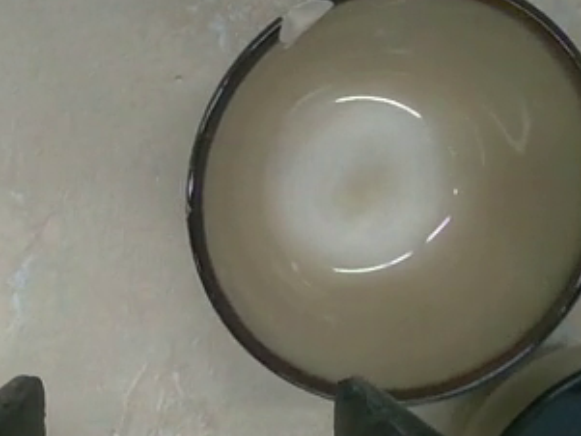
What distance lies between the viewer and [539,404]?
220mm

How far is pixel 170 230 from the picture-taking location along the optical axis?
24.8 centimetres

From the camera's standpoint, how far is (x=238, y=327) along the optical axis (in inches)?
7.89

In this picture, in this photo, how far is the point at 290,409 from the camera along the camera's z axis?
0.866 ft

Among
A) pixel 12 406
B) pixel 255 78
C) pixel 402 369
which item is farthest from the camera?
pixel 402 369

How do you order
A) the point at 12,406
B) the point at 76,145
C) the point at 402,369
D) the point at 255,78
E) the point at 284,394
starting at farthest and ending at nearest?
the point at 284,394, the point at 76,145, the point at 402,369, the point at 255,78, the point at 12,406

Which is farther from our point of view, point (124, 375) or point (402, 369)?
point (124, 375)

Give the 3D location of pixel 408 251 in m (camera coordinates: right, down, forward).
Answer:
(0.039, 0.012, 0.264)

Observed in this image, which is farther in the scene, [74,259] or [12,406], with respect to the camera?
[74,259]

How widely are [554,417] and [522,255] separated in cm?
6.9

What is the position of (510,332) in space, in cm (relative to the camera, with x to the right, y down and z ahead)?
(6.0, 3.2, 21.6)

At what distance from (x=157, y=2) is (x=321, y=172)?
0.074 metres

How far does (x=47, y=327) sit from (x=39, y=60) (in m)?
0.086

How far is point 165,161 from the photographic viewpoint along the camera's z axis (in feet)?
0.805

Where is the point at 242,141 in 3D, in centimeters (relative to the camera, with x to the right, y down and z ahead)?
(-1.4, -2.2, 22.4)

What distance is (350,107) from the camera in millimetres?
254

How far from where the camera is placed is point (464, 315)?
23.2 cm

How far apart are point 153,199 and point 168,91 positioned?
3.4 cm

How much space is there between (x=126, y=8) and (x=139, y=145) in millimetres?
41

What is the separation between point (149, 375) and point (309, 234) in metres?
0.072

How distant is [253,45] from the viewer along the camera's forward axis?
0.190 metres

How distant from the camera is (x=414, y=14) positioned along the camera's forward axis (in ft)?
0.665
